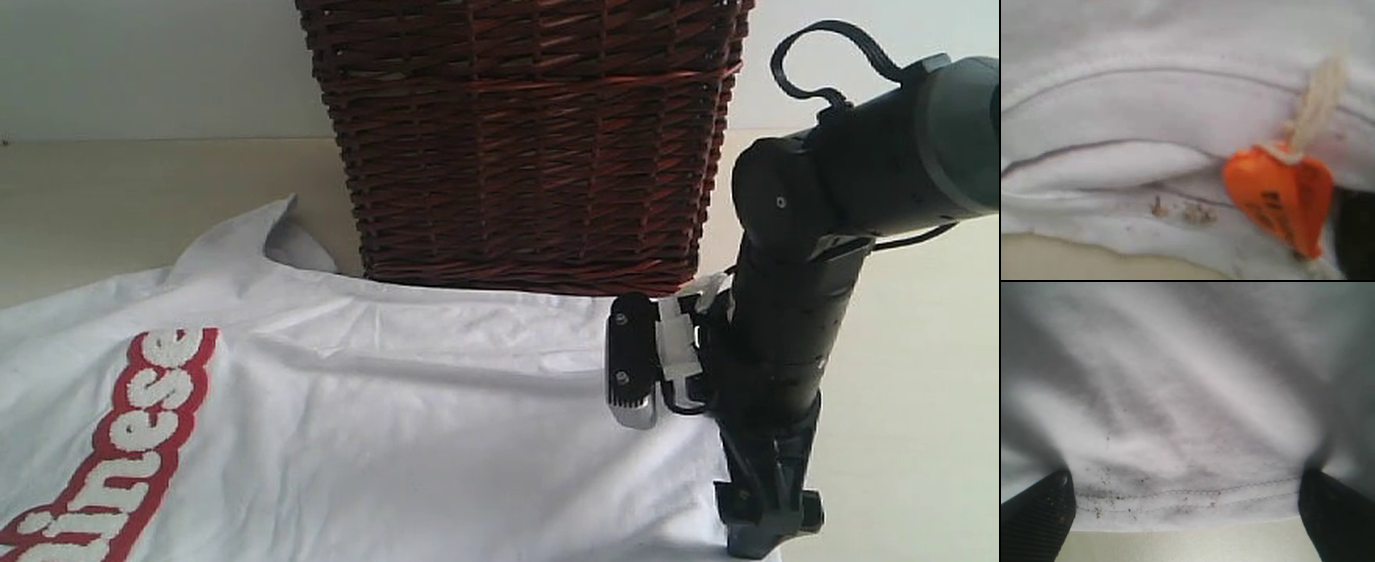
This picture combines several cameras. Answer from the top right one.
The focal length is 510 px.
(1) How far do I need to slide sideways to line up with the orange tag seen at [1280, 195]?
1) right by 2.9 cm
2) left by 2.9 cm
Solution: 1
